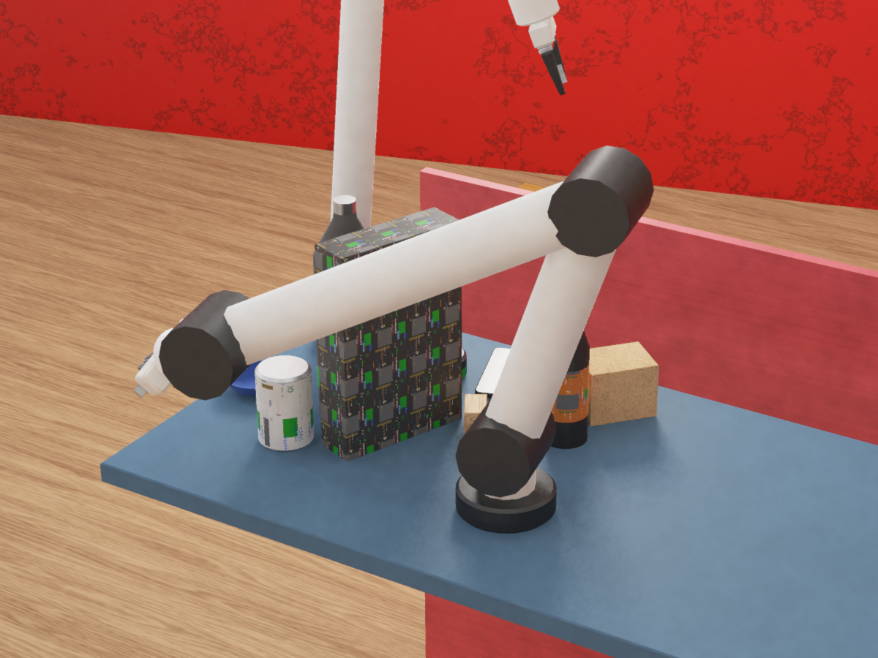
1. Please report the distance between the lens and the box at pixel (389, 354).
[A] 6 feet
[B] 9 feet
B
2. Quick one: depth of the can at pixel (284, 403)?
[A] 5 feet
[B] 9 feet
B
3. At what distance from the camera does the spot at (374, 136) appear?
[A] 14 feet
[B] 5 feet
[C] 10 feet
[D] 7 feet
C
